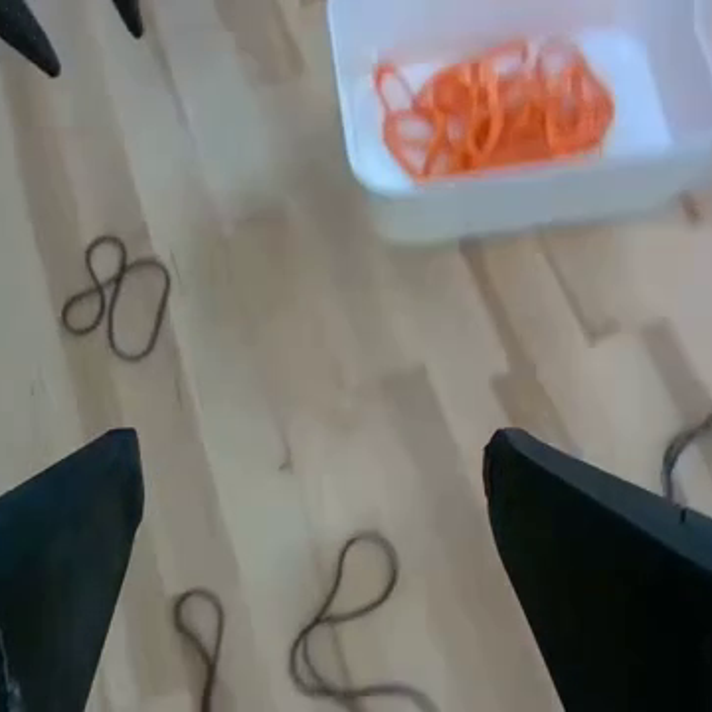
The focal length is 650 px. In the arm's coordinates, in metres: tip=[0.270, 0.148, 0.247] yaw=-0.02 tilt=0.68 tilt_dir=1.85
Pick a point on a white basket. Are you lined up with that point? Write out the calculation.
White basket: at (677, 50)
Spot straight below the gripper: (394, 519)
Error right in the image ≈ 0.170 m
Error up in the image ≈ 0.251 m
Image right, in the arm's axes = (cos(yaw), sin(yaw)) = (cos(-0.02), sin(-0.02)) = (1.000, -0.020)
Image up, in the arm's axes = (-sin(yaw), cos(yaw)) = (0.020, 1.000)
Move = error right × image right + error up × image up = 0.170 × (1.000, -0.020) + 0.251 × (0.020, 1.000) = (0.175, 0.248) m
New position = tip + move = (0.270, 0.148) + (0.175, 0.248) = (0.445, 0.396) m
Distance to move = √(0.175² + 0.248²) = 0.304 m
Lined up (within 0.02 m)? 0.304 ≥ 0.02, so no
